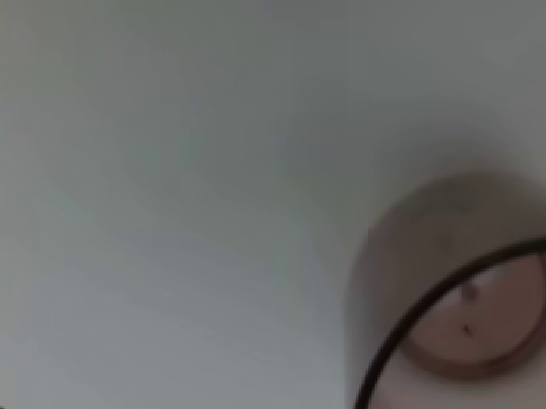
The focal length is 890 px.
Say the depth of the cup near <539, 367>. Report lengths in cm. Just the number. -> 22.4
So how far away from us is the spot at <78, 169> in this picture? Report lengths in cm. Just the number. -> 22.1
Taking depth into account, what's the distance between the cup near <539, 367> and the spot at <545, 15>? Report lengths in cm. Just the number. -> 8.6
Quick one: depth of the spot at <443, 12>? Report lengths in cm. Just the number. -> 21.0
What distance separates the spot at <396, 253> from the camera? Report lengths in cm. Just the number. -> 21.7
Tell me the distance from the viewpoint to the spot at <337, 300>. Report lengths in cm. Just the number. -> 22.3
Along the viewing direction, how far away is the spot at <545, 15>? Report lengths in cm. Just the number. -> 20.9
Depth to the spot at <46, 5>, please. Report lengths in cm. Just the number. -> 21.4
